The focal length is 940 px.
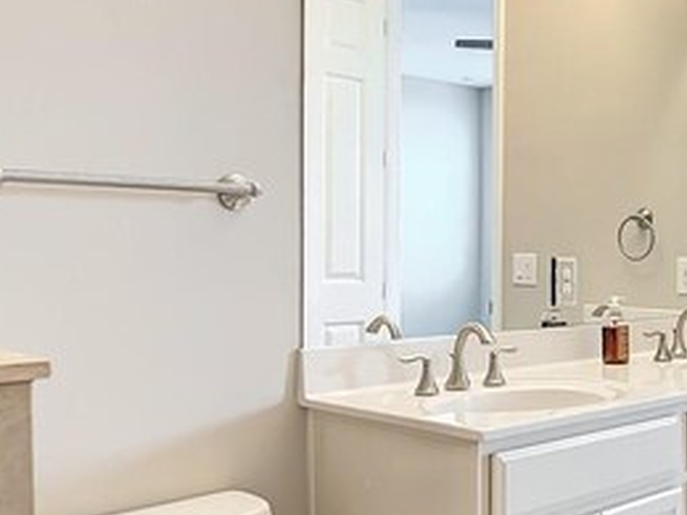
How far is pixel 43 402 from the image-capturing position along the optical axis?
5.26ft

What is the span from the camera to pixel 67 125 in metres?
1.62

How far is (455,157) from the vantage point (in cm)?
216

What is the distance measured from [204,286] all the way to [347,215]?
1.15 ft

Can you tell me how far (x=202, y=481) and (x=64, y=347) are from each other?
35cm

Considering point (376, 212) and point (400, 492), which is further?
point (376, 212)

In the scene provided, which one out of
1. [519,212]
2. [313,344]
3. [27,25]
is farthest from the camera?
[519,212]

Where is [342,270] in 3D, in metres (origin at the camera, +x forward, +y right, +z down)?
(1.95, 0.00, 0.03)

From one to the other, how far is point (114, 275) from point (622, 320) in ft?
4.46

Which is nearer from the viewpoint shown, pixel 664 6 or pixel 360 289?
pixel 360 289

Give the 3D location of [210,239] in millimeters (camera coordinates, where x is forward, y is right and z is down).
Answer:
(1769, -229, -33)

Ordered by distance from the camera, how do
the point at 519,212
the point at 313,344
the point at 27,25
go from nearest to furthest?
the point at 27,25
the point at 313,344
the point at 519,212

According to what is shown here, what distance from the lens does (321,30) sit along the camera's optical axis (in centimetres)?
191

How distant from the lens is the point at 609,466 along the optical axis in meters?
1.66

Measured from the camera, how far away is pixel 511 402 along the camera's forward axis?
197cm

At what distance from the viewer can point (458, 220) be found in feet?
7.07

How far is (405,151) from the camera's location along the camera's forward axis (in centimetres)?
207

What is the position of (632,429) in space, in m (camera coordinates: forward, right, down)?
(1.70, 0.54, 0.33)

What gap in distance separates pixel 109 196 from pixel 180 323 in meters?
0.25

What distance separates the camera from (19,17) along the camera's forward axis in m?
1.58

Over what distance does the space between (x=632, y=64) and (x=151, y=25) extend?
143 centimetres

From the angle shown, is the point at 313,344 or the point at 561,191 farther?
the point at 561,191

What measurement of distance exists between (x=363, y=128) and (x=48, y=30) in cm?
63
